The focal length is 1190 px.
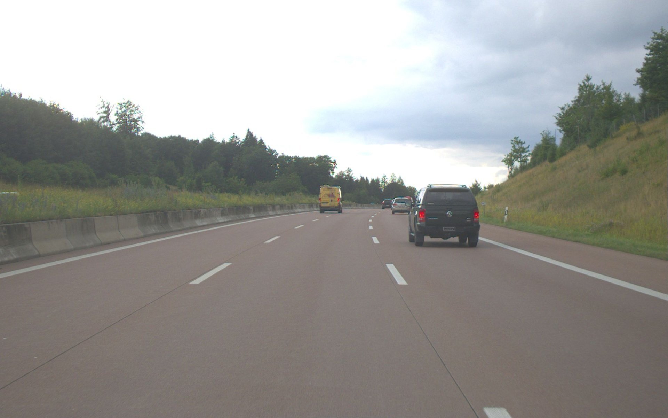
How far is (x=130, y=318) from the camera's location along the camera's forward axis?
14356 mm

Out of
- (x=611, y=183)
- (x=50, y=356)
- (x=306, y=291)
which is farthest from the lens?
(x=611, y=183)

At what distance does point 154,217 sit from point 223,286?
24.1m

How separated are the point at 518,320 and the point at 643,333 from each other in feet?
5.55

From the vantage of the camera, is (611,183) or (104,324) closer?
(104,324)

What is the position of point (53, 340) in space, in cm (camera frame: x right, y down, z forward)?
(-280, 135, 1199)

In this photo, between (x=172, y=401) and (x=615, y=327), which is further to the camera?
(x=615, y=327)

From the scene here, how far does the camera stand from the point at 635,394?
914cm

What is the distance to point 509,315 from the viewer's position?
15086 millimetres

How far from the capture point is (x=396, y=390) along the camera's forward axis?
364 inches

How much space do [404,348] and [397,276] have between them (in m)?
10.1

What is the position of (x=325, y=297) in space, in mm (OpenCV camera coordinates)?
(-97, 1333, 17194)

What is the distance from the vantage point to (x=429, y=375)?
9.93 metres

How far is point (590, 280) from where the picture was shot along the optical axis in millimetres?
20965

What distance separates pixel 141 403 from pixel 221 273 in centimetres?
1365

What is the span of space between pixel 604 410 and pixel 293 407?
219 centimetres

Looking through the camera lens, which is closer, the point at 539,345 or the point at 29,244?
the point at 539,345

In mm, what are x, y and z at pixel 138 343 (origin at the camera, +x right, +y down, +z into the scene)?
(-1923, 1371, 11880)

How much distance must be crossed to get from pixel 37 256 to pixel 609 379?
18.9 meters

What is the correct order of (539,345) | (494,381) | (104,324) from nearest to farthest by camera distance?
(494,381) → (539,345) → (104,324)

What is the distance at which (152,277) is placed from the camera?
21011 mm

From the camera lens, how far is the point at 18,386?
9.21m

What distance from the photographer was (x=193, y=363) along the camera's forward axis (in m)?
10.6
